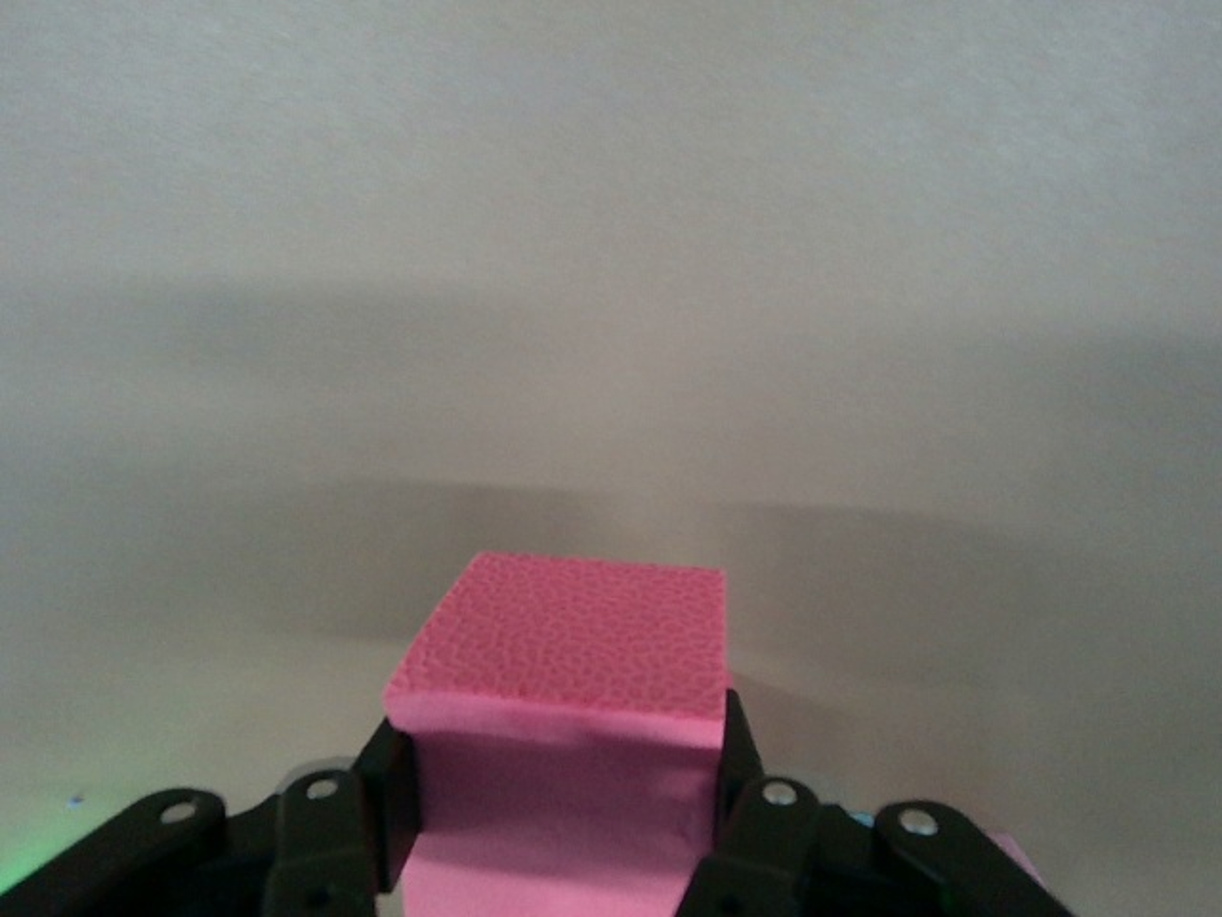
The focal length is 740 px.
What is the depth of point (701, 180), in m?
0.239
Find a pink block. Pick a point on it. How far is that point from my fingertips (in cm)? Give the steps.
Where the fingertips would meet: at (570, 746), depth ≈ 16.4 cm
Pink block: at (558, 692), depth ≈ 13.4 cm
Ahead = object depth - fingertip depth = 13.4 - 16.4 = -3.0 cm
Right of the fingertips ≈ 0.0 cm
Down from the fingertips ≈ -2.1 cm
Total distance = sqrt(ahead^2 + right^2 + down^2) = sqrt((-3.0)^2 + 0.0^2 + (-2.1)^2) = 3.7 cm
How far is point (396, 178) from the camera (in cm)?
24.7
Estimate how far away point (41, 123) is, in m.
0.251
